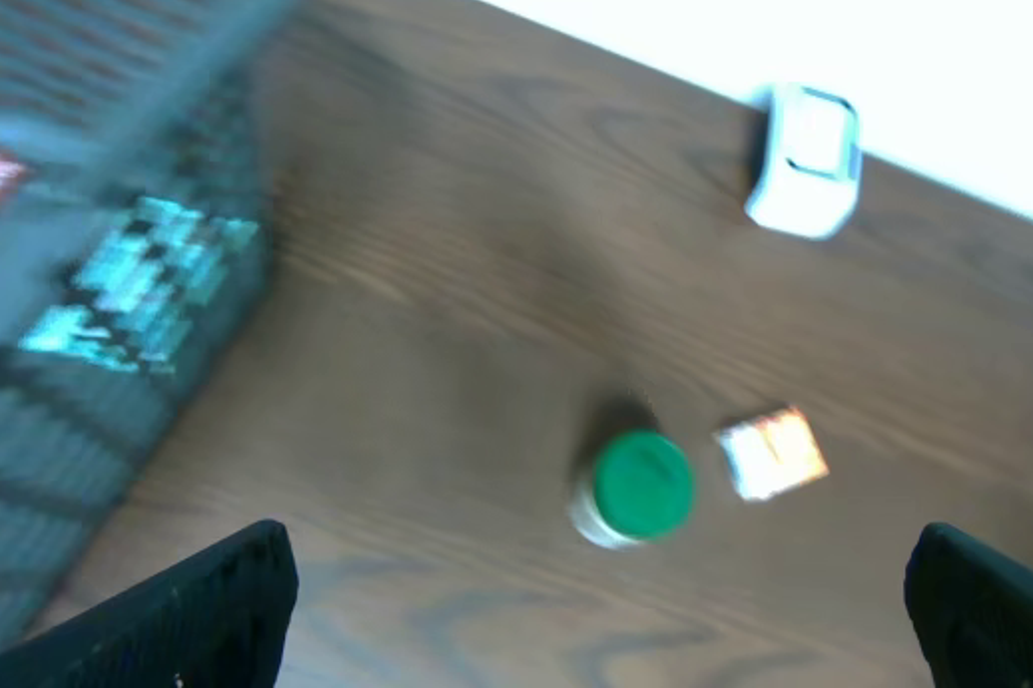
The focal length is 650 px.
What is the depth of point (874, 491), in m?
0.562
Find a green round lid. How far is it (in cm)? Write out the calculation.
Position in the image: (643, 479)
Endpoints: (643, 431), (643, 539)
Size in pixels = 539 - 431 = 108 px
True size: about 6.8 cm
Distance from the camera = focal length * true size / size in pixels = 650 * 6.8 / 108 = 40.9 cm
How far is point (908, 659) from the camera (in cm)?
51.0
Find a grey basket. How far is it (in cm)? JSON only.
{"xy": [102, 52], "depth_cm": 36.8}
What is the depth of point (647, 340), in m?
0.559
